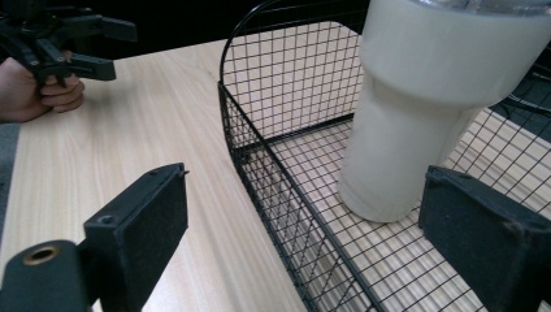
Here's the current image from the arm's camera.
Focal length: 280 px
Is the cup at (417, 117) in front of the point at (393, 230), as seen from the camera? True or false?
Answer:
true
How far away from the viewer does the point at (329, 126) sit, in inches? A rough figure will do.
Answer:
15in
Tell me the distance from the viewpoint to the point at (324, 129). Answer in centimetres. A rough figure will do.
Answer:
37cm
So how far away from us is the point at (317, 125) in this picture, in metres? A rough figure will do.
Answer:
0.37m
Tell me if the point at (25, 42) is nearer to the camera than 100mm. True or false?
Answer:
false
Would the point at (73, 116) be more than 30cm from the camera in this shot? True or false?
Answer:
true
